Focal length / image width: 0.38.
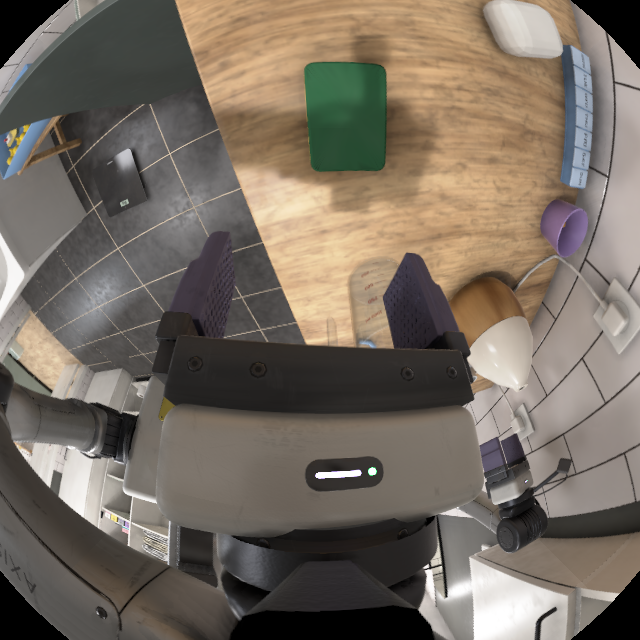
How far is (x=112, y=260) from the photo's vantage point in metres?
1.098

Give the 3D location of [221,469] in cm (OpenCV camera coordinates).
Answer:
(-2.2, 3.4, 4.5)

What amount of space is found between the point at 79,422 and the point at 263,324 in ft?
4.470

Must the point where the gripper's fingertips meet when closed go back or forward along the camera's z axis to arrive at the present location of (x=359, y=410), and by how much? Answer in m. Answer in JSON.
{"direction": "back", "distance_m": 0.067}

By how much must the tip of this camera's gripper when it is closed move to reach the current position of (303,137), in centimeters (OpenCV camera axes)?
(-1.4, -14.2, 5.6)

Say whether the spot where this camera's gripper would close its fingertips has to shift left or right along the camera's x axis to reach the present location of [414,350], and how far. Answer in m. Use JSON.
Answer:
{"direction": "right", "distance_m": 0.032}

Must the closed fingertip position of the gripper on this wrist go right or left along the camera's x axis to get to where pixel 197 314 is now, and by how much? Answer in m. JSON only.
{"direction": "left", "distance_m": 0.040}

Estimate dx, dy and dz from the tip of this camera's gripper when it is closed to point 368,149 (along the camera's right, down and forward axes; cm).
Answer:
(4.2, -11.4, 3.9)

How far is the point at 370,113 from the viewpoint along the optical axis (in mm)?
144

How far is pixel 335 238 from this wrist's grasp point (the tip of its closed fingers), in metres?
0.154

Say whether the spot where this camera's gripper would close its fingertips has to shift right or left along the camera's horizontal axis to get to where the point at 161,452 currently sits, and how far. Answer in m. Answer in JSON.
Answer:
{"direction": "left", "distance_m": 0.037}

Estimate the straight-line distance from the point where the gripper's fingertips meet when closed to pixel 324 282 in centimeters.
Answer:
18.5

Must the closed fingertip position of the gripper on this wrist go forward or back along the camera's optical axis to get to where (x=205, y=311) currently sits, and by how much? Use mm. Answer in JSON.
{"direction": "back", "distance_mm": 46}

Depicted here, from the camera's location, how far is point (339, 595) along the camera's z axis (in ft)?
0.035

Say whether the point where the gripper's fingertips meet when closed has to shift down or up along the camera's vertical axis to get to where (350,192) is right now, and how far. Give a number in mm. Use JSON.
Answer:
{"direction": "up", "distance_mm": 103}

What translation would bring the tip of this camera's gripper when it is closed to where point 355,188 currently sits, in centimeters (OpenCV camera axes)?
(3.8, -10.7, 9.7)

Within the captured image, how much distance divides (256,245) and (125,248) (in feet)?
2.670

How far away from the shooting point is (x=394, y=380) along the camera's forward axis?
6.7 centimetres

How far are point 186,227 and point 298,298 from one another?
105.9 cm

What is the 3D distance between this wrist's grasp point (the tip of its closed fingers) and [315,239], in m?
0.152
